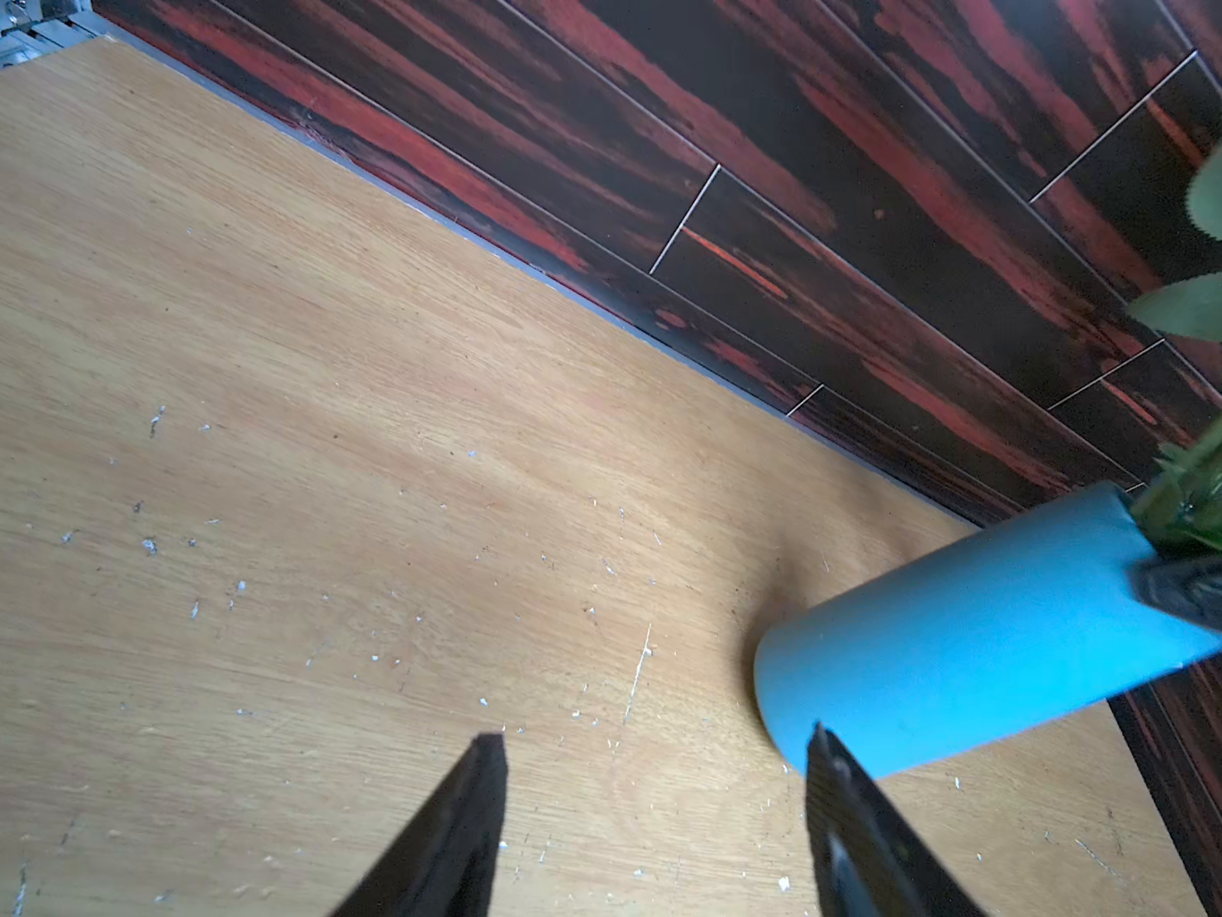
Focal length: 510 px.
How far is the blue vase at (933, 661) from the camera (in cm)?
24.8
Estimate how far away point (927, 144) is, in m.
0.382
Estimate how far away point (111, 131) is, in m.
0.309
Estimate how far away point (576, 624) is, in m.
0.302
